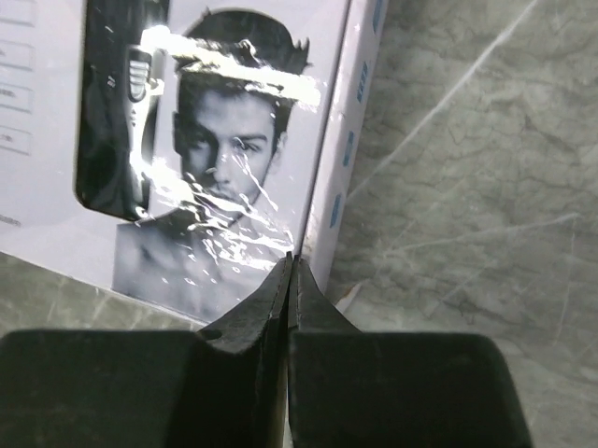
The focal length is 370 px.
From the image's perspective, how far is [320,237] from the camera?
5.94 inches

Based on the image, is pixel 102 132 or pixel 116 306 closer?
pixel 102 132

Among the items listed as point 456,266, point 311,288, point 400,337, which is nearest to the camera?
point 400,337

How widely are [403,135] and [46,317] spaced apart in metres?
0.297

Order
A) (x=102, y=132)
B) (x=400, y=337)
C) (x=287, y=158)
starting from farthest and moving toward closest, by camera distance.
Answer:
(x=102, y=132), (x=287, y=158), (x=400, y=337)

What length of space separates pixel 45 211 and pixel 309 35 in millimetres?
157

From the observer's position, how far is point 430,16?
0.584 feet

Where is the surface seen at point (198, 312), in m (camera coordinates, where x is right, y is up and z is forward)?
(-0.049, -0.041, 0.168)

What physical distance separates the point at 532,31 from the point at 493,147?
0.054 meters

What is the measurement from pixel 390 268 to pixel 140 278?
12.8cm

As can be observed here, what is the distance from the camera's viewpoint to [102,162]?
170 mm

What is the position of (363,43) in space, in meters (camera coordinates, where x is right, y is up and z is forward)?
(0.022, 0.069, 0.142)

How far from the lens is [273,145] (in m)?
0.146

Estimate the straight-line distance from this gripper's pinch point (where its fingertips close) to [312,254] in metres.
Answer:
0.010

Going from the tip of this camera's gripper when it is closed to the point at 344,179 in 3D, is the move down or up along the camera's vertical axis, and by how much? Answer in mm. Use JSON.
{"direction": "up", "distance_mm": 39}

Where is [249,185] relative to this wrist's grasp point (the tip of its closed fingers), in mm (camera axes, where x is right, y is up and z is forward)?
(-18, 34, 2)

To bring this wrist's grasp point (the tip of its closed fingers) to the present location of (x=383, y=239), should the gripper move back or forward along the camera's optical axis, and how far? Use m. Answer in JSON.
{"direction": "forward", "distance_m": 0.052}

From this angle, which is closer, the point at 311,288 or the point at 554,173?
the point at 311,288

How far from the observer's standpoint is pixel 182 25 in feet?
0.485

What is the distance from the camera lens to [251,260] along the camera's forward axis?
0.156 metres

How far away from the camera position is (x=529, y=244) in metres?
0.181

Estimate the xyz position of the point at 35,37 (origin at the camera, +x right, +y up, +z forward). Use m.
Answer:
(-0.126, 0.086, 0.170)

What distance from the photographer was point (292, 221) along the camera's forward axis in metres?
0.148

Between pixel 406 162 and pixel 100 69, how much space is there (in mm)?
152

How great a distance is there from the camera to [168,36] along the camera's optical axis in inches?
5.91

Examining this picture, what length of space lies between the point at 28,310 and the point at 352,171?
0.919ft
